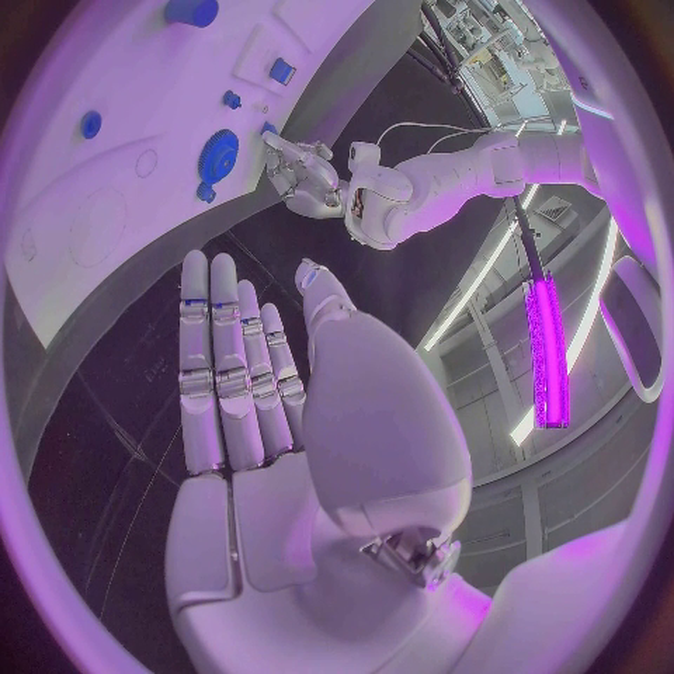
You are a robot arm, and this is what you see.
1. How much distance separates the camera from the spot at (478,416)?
Approximately 214.6 cm.
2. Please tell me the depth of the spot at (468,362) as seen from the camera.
About 251.4 cm from the camera.
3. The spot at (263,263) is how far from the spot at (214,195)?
Somewhere around 76.3 cm.
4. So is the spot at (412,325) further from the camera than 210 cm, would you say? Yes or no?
No
